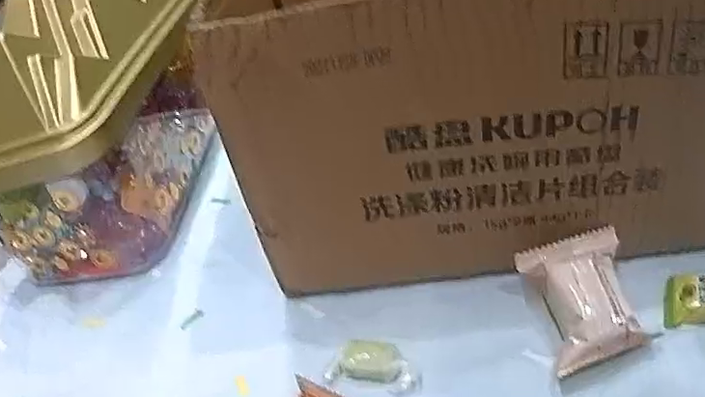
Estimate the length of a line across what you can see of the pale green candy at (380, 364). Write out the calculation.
Physical size: about 3.4 cm
Edges: (336, 358), (410, 369)
Size in the image = sqrt((410 - 336)^2 + (369 - 358)^2) = 75 px
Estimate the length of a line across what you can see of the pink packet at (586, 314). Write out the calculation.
Physical size: about 5.8 cm
Edges: (562, 240), (603, 363)
Size in the image = sqrt((603 - 562)^2 + (363 - 240)^2) = 130 px
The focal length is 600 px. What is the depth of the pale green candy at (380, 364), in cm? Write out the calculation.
Distance from the camera = focal length * physical size / size in the image = 600 * 3.4 / 75 = 27.2 cm
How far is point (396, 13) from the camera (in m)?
0.191
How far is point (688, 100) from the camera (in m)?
0.222
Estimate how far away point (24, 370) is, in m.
0.281
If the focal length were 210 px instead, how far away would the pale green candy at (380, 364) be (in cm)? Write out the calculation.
Distance from the camera = focal length * physical size / size in the image = 210 * 3.4 / 75 = 9.5 cm
